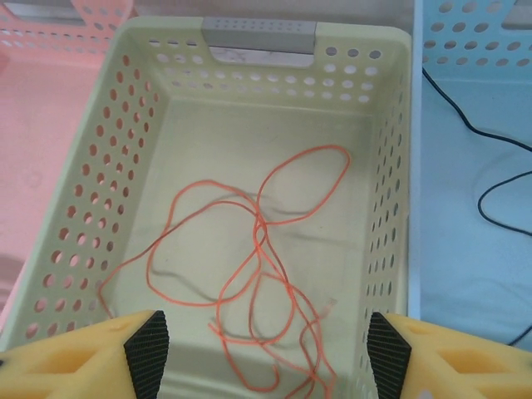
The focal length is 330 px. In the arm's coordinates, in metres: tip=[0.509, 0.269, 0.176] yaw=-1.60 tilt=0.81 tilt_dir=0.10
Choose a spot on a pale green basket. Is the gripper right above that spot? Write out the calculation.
Pale green basket: pixel (176, 116)
Going straight down, the gripper lands at: (295, 323)
Offset right in the image ~ -0.105 m
Offset up in the image ~ 0.178 m
Image right, in the arm's axes = (cos(yaw), sin(yaw)) = (cos(-1.60), sin(-1.60)) = (-0.029, -1.000)
Image up, in the arm's axes = (-sin(yaw), cos(yaw)) = (1.000, -0.029)
Move = offset right * image right + offset up * image up = -0.105 * (-0.029, -1.000) + 0.178 * (1.000, -0.029) = (0.181, 0.100) m
New position = tip + move = (0.509, 0.269) + (0.181, 0.100) = (0.690, 0.369) m
Distance to move = sqrt(0.181**2 + 0.100**2) = 0.207 m
Lined up (within 0.02 m)? 0.207 >= 0.02, so no
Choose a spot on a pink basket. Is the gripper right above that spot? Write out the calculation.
Pink basket: pixel (51, 62)
Going straight down, the gripper lands at: (295, 323)
Offset right in the image ~ -0.251 m
Offset up in the image ~ 0.256 m
Image right, in the arm's axes = (cos(yaw), sin(yaw)) = (cos(-1.60), sin(-1.60)) = (-0.029, -1.000)
Image up, in the arm's axes = (-sin(yaw), cos(yaw)) = (1.000, -0.029)
Move = offset right * image right + offset up * image up = -0.251 * (-0.029, -1.000) + 0.256 * (1.000, -0.029) = (0.263, 0.244) m
New position = tip + move = (0.509, 0.269) + (0.263, 0.244) = (0.772, 0.513) m
Distance to move = sqrt(0.263**2 + 0.244**2) = 0.359 m
Lined up (within 0.02 m)? 0.359 >= 0.02, so no
